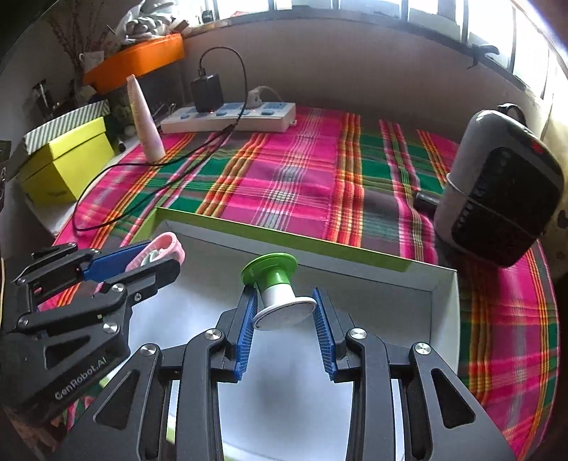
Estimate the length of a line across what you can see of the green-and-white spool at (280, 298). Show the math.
Real span ≈ 3.9 cm
Edges: (269, 254), (288, 326)
Apparent span = √((288 − 269)² + (326 − 254)²) = 74 px
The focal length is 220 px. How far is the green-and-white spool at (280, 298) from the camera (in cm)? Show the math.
Distance from the camera = focal length × real span ÷ apparent span = 220 × 3.9 ÷ 74 = 11.6 cm
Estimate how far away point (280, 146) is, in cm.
27.2
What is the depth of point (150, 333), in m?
0.135
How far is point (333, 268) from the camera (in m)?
0.154
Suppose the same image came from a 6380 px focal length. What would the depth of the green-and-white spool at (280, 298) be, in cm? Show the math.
Distance from the camera = focal length × real span ÷ apparent span = 6380 × 3.9 ÷ 74 = 336.2 cm
